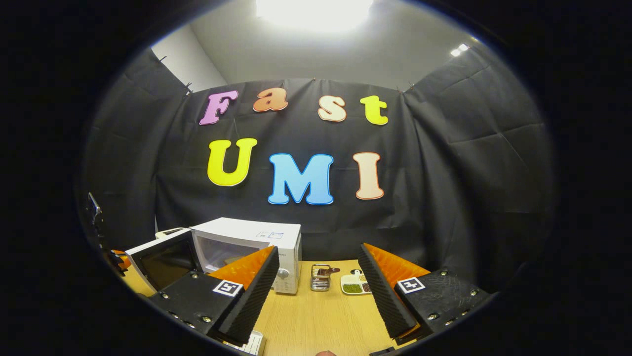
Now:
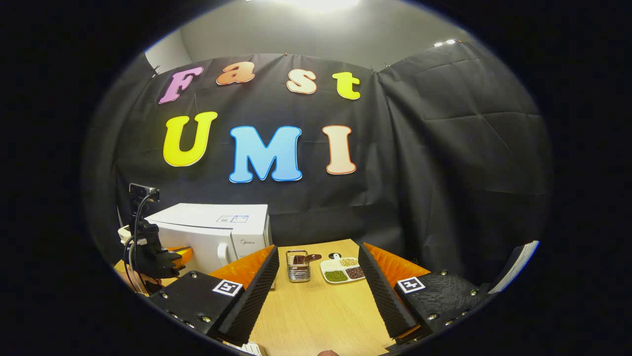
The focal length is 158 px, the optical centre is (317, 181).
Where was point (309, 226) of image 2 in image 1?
[337, 245]
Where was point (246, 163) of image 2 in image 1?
[283, 187]
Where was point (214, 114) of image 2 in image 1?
[254, 141]
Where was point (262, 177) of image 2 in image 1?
[298, 200]
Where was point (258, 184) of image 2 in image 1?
[293, 206]
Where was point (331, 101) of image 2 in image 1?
[360, 127]
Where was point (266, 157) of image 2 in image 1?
[302, 183]
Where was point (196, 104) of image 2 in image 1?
[236, 129]
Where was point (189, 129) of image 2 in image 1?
[231, 153]
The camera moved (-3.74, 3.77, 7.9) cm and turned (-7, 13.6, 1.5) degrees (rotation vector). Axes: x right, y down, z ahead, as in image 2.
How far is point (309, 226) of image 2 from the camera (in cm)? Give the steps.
Match in image 1: (337, 245)
Lens distortion: too large to triangulate
Depth ≈ 76.9 cm
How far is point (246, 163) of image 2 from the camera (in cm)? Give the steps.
Match in image 1: (283, 187)
Lens distortion: too large to triangulate
Depth ≈ 68.8 cm
